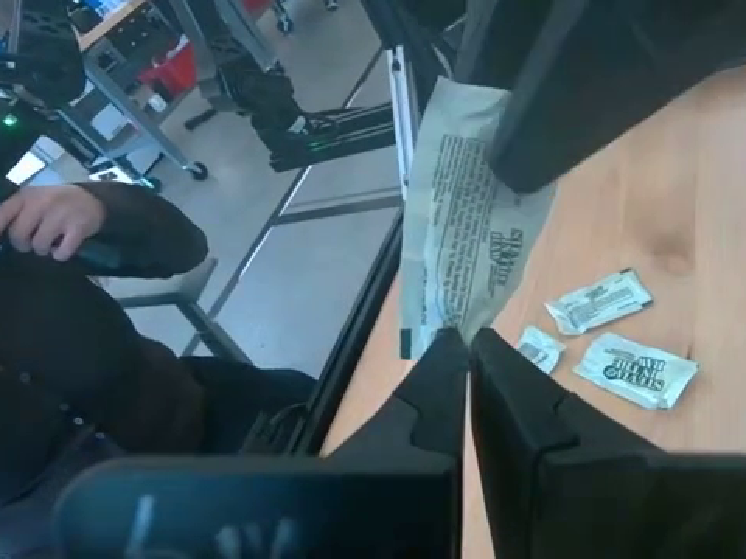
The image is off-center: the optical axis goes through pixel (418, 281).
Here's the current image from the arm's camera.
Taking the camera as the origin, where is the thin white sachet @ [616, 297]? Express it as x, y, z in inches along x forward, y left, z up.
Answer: [12.8, -5.2, -0.5]
